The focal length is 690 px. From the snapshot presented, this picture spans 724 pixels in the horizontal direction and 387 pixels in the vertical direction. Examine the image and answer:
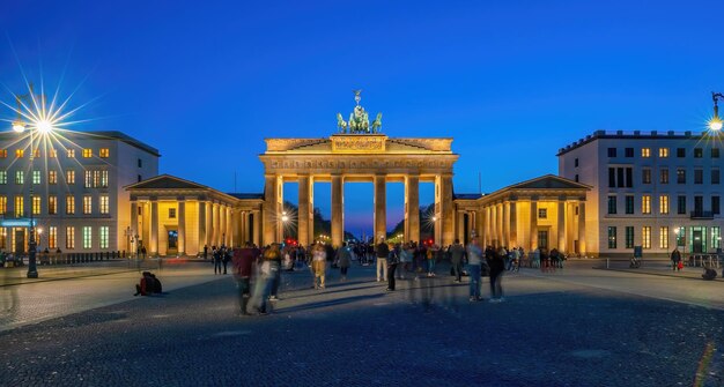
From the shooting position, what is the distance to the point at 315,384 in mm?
9359

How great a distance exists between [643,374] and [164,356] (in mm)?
7603

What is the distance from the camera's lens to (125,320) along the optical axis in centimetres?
1702

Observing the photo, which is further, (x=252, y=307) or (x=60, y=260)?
(x=60, y=260)

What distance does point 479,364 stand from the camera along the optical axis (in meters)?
10.7

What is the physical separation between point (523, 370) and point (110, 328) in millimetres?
9541

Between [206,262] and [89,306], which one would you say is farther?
[206,262]

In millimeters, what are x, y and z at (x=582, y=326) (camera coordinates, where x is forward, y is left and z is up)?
(15258, -4888, -2951)

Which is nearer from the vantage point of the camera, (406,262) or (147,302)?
(147,302)

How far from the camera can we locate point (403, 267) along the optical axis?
4009cm

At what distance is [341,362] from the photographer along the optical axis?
11000mm

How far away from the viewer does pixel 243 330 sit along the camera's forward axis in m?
15.0

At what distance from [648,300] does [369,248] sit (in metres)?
38.6

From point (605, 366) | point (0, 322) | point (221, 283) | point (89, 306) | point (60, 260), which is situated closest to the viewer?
point (605, 366)

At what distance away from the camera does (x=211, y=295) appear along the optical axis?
25.1 metres

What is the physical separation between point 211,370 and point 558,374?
202 inches

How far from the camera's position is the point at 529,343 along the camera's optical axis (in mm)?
12797

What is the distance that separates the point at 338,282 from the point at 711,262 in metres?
27.1

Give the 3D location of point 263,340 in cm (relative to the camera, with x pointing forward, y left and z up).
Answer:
(1354, 195, -289)

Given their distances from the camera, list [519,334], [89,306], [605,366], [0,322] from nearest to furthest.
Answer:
[605,366]
[519,334]
[0,322]
[89,306]

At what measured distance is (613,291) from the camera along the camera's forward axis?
26.0 metres

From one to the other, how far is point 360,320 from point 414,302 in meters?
5.28

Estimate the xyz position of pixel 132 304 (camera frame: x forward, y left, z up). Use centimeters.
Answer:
(2155, 719, -348)
